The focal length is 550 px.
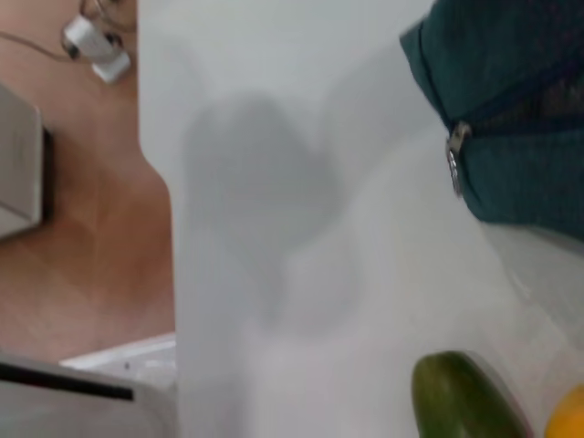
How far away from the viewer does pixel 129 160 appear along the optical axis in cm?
149.1

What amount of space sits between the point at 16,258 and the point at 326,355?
4.557 ft

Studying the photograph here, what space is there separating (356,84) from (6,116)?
132.0 cm

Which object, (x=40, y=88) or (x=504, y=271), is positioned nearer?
(x=504, y=271)

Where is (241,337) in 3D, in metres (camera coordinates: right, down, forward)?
(-0.036, 0.074, 0.350)

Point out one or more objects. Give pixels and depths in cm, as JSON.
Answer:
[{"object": "wooden floor", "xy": [83, 256], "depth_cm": 142.6}]

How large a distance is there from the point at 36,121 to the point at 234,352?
4.682 ft

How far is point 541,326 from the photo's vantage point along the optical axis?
29.6cm

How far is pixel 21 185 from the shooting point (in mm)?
1428

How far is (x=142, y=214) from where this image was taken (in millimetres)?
1413

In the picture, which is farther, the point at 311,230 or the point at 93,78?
the point at 93,78

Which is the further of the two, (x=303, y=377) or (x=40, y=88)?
(x=40, y=88)

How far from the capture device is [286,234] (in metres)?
0.36

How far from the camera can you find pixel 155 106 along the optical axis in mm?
428

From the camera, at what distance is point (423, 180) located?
0.34 m

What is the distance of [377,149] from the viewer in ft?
1.18

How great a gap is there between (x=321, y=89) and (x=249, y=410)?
219 mm

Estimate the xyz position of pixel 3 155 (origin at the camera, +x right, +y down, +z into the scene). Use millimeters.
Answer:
(-731, -162, 1384)
